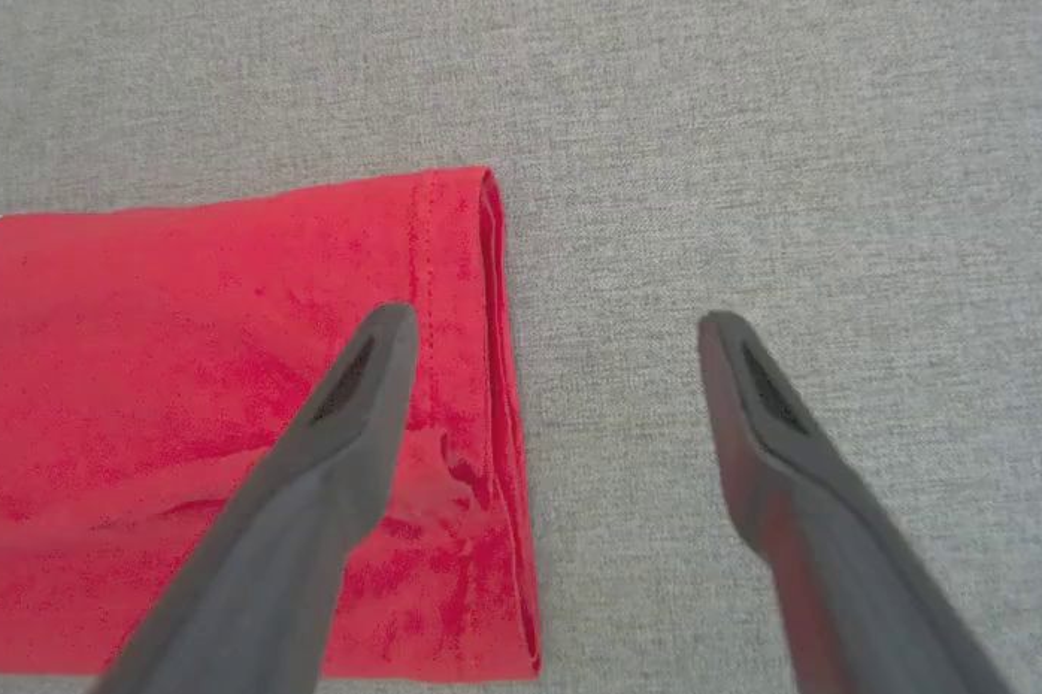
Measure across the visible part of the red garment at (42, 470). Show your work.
Actual span ≈ 12.2 cm
Edges: (22, 215), (58, 672)
Span in the image = sqrt((58 - 22)^2 + (672 - 215)^2) = 458 px
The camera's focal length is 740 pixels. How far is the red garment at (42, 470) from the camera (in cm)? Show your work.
Depth = focal length * actual span / span in the image = 740 * 12.2 / 458 = 19.7 cm
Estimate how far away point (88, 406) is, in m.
0.192
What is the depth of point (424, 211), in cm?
17.6
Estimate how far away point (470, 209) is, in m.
0.175
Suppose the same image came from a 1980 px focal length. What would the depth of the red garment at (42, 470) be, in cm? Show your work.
Depth = focal length * actual span / span in the image = 1980 * 12.2 / 458 = 52.7 cm
